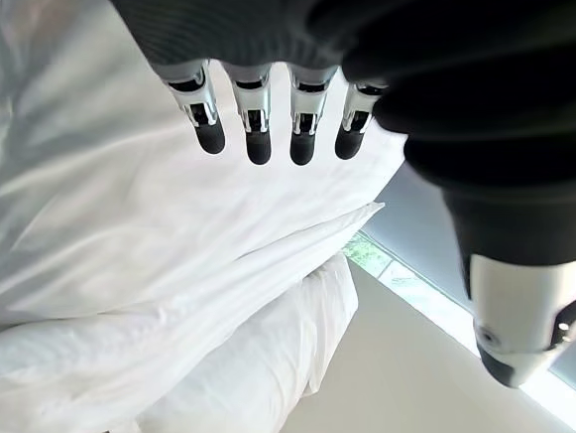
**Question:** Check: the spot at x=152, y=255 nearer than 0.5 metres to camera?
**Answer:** yes

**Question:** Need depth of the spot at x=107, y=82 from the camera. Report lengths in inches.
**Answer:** 8.9 inches

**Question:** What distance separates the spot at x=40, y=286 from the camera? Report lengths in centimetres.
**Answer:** 26.5 centimetres

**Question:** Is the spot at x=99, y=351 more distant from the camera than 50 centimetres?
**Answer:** no

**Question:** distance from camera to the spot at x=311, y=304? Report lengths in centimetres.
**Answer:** 104.3 centimetres

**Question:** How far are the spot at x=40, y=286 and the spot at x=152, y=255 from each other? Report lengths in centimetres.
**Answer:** 8.9 centimetres

